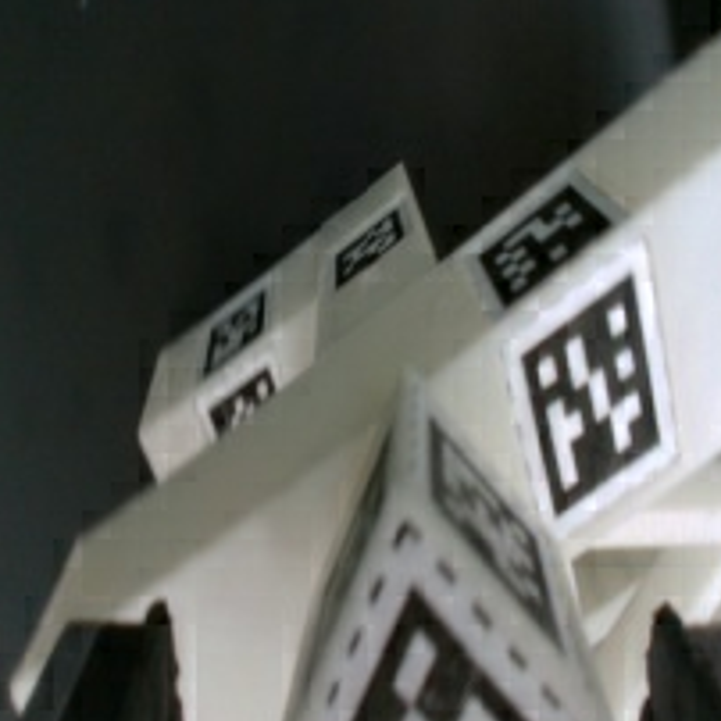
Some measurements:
How far from the camera would you say pixel (519, 365) is?
A. 49 millimetres B. 196 millimetres C. 98 millimetres
Answer: C
How far from the camera would you say pixel (383, 273) is?
A. 97 millimetres B. 142 millimetres C. 205 millimetres D. 67 millimetres
Answer: B
How far from the camera would you say pixel (562, 265) is?
A. 99 millimetres B. 331 millimetres C. 603 millimetres D. 181 millimetres
Answer: A
How far from the camera would you say pixel (5, 201) is?
A. 190 millimetres B. 44 millimetres C. 92 millimetres
Answer: A
